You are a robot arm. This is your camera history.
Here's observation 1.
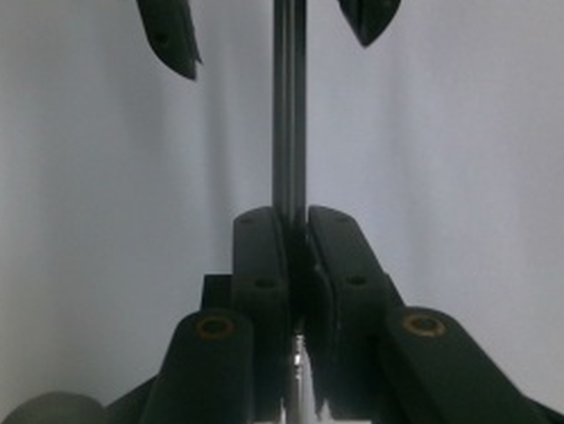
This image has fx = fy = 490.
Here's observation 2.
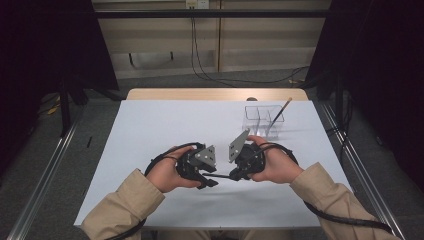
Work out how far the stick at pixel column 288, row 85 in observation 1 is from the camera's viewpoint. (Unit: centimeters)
9.0cm
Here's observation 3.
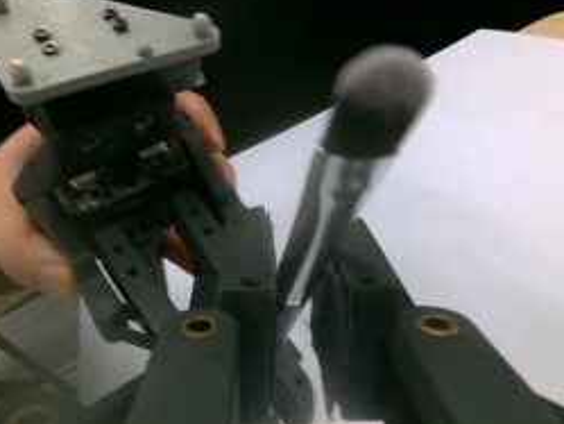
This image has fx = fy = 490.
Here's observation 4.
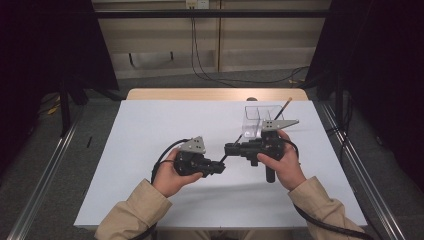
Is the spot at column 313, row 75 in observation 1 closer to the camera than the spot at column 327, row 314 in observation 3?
no
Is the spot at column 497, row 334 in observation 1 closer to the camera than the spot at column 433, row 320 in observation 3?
no
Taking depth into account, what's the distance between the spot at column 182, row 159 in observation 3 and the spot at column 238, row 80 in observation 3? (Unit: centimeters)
108.5cm
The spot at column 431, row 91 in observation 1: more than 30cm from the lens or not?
no
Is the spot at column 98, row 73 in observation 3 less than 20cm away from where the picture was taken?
yes
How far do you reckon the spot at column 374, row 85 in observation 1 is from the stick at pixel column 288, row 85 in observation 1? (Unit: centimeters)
11.0cm
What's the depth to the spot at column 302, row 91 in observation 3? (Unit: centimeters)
130.2cm
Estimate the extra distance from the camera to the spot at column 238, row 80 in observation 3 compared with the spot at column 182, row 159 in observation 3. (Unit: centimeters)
103.9cm
